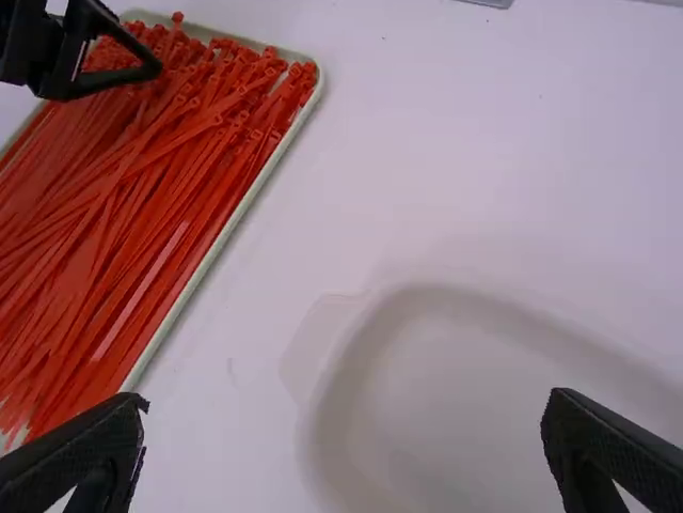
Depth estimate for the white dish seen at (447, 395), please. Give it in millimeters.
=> 240 millimeters
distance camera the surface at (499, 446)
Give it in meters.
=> 0.225 meters
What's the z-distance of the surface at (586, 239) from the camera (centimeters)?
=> 25.9 centimeters
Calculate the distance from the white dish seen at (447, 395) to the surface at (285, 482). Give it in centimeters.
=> 10.8 centimeters
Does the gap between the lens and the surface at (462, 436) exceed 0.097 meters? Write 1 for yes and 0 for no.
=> 1
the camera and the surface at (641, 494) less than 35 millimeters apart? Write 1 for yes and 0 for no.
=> 0
